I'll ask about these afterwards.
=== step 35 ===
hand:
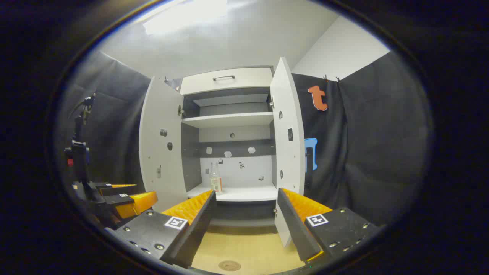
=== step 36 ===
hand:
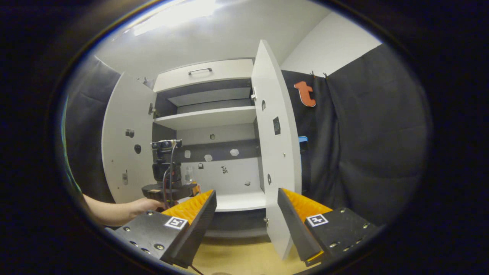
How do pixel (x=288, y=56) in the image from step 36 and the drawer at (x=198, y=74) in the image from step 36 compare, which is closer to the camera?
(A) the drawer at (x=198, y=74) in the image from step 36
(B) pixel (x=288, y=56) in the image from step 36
(A)
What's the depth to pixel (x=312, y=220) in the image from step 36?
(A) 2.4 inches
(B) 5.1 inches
(A)
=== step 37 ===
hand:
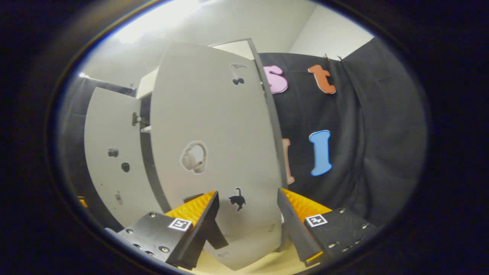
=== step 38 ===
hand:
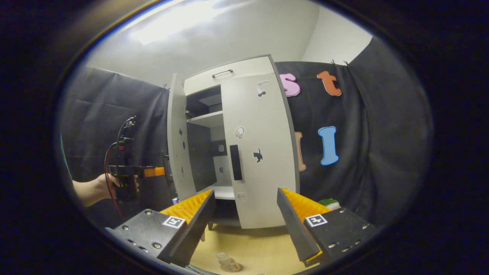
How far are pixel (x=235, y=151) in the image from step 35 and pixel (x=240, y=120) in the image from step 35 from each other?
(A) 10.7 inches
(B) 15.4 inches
(A)
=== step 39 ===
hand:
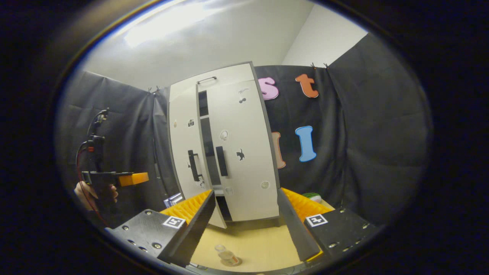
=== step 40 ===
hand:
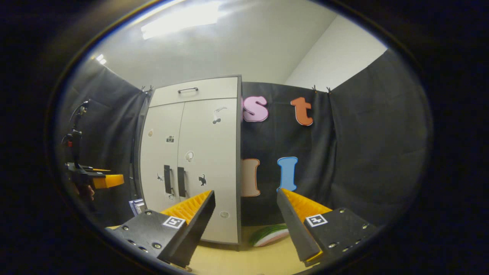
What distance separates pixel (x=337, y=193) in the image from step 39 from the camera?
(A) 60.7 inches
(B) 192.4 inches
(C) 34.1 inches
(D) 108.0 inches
(C)
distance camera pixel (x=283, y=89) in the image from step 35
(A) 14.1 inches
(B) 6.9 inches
(A)
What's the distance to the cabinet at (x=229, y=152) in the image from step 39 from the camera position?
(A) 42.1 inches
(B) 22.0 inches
(B)
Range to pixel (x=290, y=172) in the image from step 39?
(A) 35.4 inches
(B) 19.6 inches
(A)
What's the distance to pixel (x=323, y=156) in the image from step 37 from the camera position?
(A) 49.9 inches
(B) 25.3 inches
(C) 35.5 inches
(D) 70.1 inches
(B)
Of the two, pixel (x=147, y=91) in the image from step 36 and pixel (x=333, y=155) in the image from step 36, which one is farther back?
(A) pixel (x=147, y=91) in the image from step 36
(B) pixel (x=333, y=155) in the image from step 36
(B)
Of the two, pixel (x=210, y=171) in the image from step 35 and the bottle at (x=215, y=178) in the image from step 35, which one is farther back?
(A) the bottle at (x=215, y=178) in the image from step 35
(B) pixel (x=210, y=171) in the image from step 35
(B)
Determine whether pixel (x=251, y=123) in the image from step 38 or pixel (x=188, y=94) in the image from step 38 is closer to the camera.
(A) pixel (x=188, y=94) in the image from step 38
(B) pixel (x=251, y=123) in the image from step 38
(B)
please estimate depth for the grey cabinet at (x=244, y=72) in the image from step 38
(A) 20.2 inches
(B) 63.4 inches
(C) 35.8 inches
(A)
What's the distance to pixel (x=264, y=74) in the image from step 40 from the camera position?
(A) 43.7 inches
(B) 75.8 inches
(B)
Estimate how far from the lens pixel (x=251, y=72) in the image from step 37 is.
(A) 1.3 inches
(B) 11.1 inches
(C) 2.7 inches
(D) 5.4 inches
(B)
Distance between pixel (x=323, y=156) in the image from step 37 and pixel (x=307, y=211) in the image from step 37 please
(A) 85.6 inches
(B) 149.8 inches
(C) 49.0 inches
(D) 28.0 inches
(D)
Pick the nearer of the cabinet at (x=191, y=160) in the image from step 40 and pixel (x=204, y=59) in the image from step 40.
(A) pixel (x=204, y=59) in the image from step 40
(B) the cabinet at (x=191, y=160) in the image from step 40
(B)
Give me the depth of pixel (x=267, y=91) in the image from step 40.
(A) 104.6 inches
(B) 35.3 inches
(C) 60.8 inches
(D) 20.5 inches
(B)
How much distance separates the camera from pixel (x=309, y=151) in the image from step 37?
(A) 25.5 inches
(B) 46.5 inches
(A)
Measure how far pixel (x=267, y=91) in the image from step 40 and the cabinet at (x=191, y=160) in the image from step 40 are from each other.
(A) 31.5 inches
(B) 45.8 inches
(A)
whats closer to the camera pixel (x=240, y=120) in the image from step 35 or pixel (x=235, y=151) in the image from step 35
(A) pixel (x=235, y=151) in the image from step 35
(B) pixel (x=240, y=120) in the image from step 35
(B)
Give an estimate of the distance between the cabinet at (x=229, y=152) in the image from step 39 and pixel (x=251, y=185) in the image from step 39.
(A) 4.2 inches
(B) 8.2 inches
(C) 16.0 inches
(B)
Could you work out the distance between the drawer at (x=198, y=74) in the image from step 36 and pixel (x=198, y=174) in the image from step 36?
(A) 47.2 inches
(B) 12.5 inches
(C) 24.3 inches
(C)
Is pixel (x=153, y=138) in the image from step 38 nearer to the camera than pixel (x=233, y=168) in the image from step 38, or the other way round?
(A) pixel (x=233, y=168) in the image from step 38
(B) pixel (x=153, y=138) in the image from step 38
(A)
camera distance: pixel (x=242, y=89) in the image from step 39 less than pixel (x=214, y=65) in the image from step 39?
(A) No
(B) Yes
(B)
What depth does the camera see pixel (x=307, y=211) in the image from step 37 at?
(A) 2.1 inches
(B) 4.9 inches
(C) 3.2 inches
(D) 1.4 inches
(C)
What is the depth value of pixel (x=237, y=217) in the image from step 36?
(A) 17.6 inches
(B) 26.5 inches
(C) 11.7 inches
(B)
